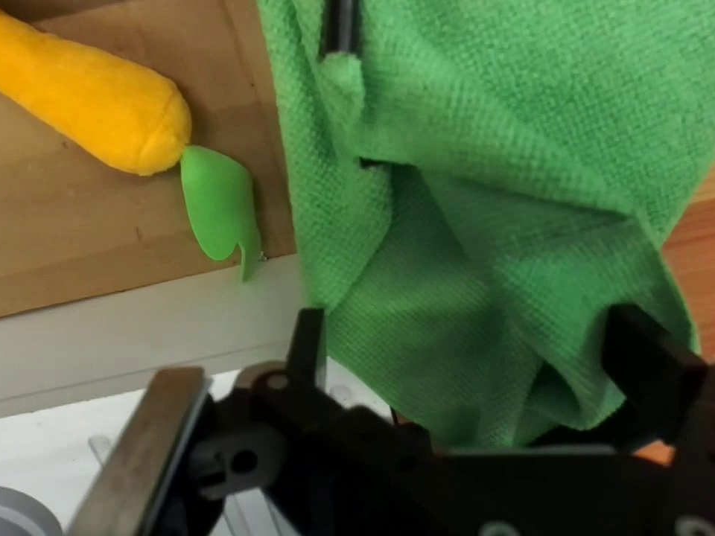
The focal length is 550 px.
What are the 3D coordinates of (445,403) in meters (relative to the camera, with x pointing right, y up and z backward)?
(0.031, -0.047, -0.189)

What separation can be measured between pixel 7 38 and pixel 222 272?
0.135 metres

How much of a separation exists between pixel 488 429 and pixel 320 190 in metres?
0.094

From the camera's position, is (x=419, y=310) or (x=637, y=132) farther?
(x=419, y=310)

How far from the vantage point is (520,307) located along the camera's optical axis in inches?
5.64

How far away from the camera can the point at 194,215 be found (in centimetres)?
24.6

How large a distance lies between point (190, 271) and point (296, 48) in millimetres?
171

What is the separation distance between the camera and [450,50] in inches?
5.41

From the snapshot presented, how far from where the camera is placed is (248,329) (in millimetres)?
231

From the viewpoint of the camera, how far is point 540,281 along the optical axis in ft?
0.463

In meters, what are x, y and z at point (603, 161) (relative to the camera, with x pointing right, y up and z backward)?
(0.063, 0.027, -0.139)

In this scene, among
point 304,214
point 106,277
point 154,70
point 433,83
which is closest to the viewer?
point 433,83

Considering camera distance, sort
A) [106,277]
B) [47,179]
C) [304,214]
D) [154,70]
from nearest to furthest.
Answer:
1. [304,214]
2. [154,70]
3. [47,179]
4. [106,277]

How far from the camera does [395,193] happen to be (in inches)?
6.79

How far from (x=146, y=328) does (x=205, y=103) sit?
10.7 centimetres

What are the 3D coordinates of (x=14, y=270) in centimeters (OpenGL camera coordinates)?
(-18.0, -0.1, -29.4)

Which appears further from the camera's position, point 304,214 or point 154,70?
point 154,70

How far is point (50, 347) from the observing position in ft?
0.854

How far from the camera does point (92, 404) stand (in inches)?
8.23

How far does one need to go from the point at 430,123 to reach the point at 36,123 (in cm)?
20.7

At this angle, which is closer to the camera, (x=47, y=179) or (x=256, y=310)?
(x=256, y=310)

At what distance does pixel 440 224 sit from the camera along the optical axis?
0.572 ft

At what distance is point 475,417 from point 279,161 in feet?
0.509
